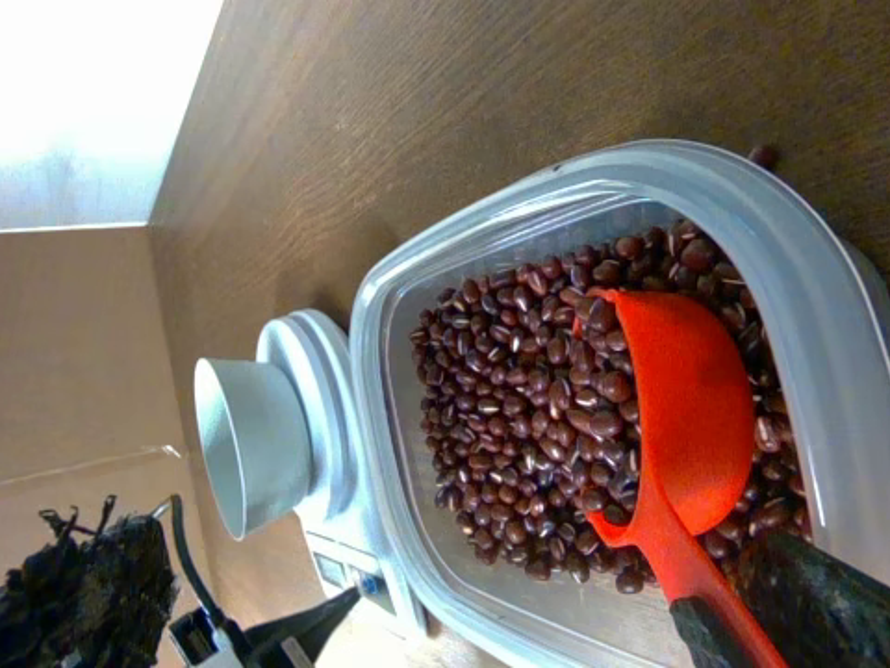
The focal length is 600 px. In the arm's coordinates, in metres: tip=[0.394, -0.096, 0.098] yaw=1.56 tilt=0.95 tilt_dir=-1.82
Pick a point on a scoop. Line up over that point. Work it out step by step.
Scoop: at (690, 373)
Spot straight below the gripper: (805, 407)
Offset right in the picture: about 0.002 m
Offset up in the picture: about 0.021 m
Picture right, in the arm's axes = (cos(yaw), sin(yaw)) = (cos(1.56), sin(1.56)) = (0.011, 1.000)
Picture up, in the arm's axes = (-sin(yaw), cos(yaw)) = (-1.000, 0.011)
Move = offset right * picture right + offset up * picture up = 0.002 * (0.011, 1.000) + 0.021 * (-1.000, 0.011) = (-0.021, 0.002) m
Target = tip + move = (0.394, -0.096) + (-0.021, 0.002) = (0.373, -0.094) m
Distance to move = sqrt((-0.021)^2 + 0.002^2) = 0.021 m
Lined up before moving (within 0.02 m)? 0.021 >= 0.02, so no
